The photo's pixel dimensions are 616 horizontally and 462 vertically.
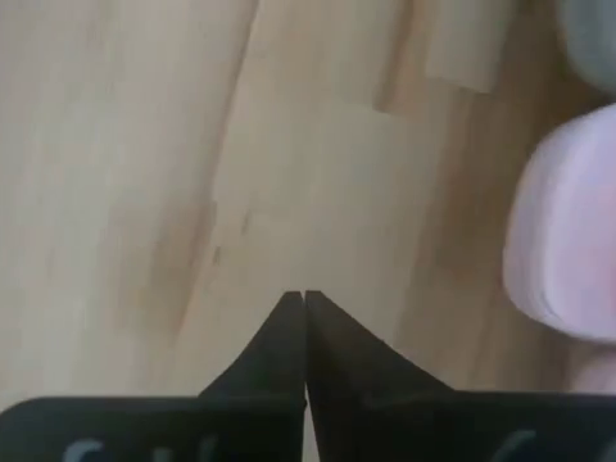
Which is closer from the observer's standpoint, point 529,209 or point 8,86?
point 529,209

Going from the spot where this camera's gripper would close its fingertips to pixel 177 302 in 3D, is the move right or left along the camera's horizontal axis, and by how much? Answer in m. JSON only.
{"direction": "left", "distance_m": 0.061}

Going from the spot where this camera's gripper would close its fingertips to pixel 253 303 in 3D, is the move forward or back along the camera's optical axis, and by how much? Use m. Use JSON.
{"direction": "forward", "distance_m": 0.090}

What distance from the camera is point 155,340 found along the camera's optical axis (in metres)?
0.188

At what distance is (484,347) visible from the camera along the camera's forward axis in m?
0.227

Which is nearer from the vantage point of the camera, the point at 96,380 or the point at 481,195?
the point at 96,380

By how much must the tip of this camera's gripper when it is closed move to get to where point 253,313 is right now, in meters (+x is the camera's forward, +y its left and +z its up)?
(0.089, 0.026, -0.021)

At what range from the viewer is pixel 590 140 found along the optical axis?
15.7 centimetres

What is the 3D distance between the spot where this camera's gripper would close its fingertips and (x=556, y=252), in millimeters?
98

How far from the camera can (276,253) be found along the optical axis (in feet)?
0.663

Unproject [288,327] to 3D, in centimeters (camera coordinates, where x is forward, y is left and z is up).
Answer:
(8.2, 0.4, -1.9)

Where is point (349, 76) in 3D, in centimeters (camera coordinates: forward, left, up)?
(21.3, -2.0, 7.8)

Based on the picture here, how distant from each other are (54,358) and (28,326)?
0.019 m

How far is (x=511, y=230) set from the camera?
0.159 meters

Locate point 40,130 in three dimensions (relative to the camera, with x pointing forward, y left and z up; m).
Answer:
(0.179, 0.123, 0.046)

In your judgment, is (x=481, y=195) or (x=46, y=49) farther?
(x=481, y=195)

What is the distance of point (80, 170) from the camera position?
0.182 meters

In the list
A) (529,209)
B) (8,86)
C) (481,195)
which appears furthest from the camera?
(481,195)

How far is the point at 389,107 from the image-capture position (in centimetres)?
21.7

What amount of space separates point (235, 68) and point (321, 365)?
0.161 metres

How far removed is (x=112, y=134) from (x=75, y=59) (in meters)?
0.039

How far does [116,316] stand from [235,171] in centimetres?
8.8

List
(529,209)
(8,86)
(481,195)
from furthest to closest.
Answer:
(481,195)
(8,86)
(529,209)

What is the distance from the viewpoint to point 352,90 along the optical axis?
0.698 feet

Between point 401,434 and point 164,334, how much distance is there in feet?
0.526

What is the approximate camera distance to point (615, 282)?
0.163m
